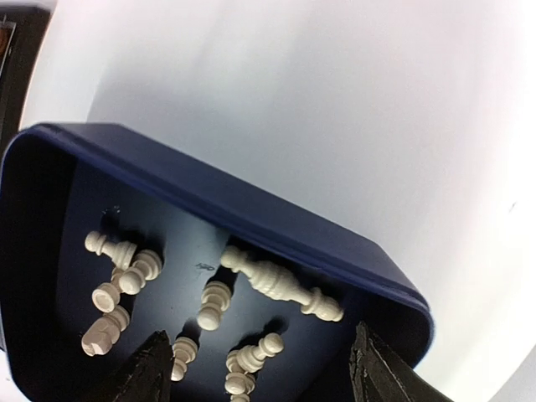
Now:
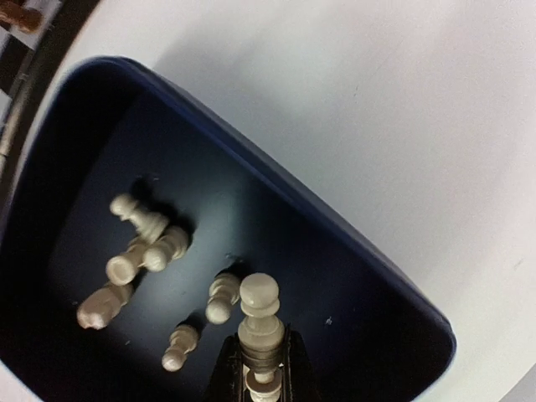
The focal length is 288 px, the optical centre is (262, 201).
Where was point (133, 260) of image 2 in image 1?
[112, 289]
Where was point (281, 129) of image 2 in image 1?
[214, 135]
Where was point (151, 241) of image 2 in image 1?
[124, 269]
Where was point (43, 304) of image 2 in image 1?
[61, 342]
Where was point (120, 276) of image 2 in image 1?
[103, 306]
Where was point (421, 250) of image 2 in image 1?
[396, 219]
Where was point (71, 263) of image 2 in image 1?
[73, 301]
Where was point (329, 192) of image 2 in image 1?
[278, 183]
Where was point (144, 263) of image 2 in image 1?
[121, 290]
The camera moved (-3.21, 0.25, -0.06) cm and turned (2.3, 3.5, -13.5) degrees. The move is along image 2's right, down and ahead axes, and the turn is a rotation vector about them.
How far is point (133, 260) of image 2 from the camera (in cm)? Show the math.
In image 1: (112, 289)
Lens distortion: too large to triangulate
Depth ≈ 11.7 cm
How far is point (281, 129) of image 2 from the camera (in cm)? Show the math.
In image 1: (214, 135)
Lens distortion: small
Without the rotation = (214, 135) rotated by (-2.3, -3.5, 13.5) degrees = (212, 135)
Parallax in x = 212 - 281 = -69 px
Pixels from centre = 212 - 262 = -50 px
Depth = (focal length × move right - pixels from centre × move ahead) / parallax = (288 × (-3.21) - (-50) × (-0.06)) / (-69) = (-924.48 - 3) / (-69) = -927.48 / (-69) = 13.4 cm
